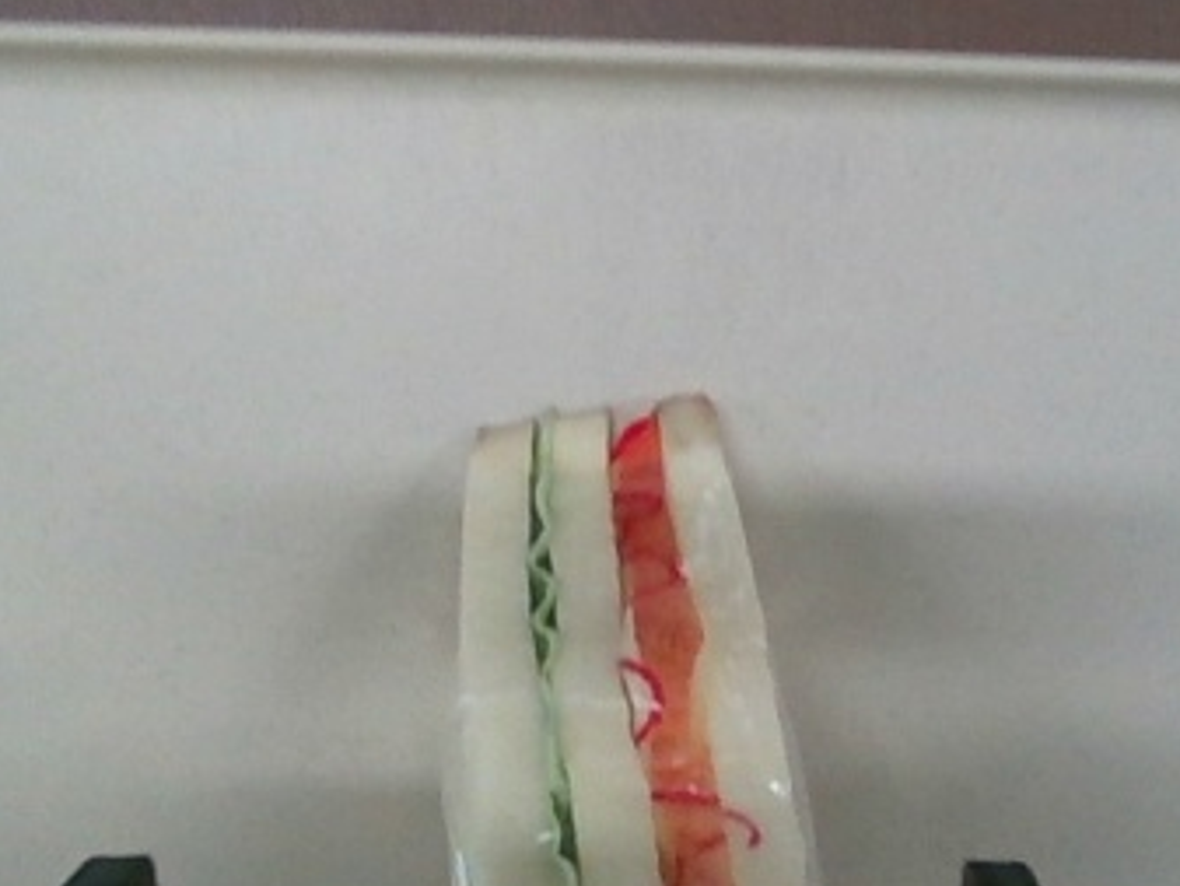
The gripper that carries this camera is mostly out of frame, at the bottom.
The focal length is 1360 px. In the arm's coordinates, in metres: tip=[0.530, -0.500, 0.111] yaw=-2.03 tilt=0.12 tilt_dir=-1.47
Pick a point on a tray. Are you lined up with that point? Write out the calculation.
Tray: at (19, 383)
Going straight down, the gripper lands at: (559, 741)
Offset right in the image ≈ -0.098 m
Offset up in the image ≈ 0.056 m
Image right, in the arm's axes = (cos(yaw), sin(yaw)) = (cos(-2.03), sin(-2.03)) = (-0.443, -0.896)
Image up, in the arm's axes = (-sin(yaw), cos(yaw)) = (0.896, -0.443)
Move = offset right × image right + offset up × image up = -0.098 × (-0.443, -0.896) + 0.056 × (0.896, -0.443) = (0.094, 0.063) m
Target = tip + move = (0.530, -0.500) + (0.094, 0.063) = (0.624, -0.437) m
Length of the move = √(0.094² + 0.063²) = 0.113 m
Lined up (within 0.02 m)? 0.113 ≥ 0.02, so no
